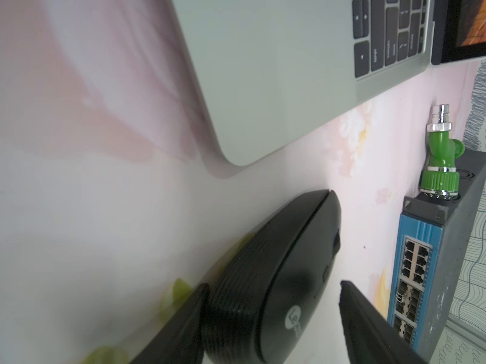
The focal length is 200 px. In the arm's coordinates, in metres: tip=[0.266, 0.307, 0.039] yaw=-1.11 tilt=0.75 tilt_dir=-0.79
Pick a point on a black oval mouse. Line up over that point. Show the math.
Black oval mouse: pixel (269, 267)
Where the gripper would land: (275, 294)
Offset right in the image ≈ -0.007 m
Offset up in the image ≈ 0.019 m
Image right, in the arm's axes = (cos(yaw), sin(yaw)) = (cos(-1.11), sin(-1.11)) = (0.445, -0.896)
Image up, in the arm's axes = (-sin(yaw), cos(yaw)) = (0.896, 0.445)
Move = offset right · image right + offset up · image up = -0.007 · (0.445, -0.896) + 0.019 · (0.896, 0.445) = (0.014, 0.015) m
Target = tip + move = (0.266, 0.307) + (0.014, 0.015) = (0.280, 0.322) m
Distance to move = √(0.014² + 0.015²) = 0.021 m
Lined up before moving (within 0.02 m)? 0.021 ≥ 0.02, so no
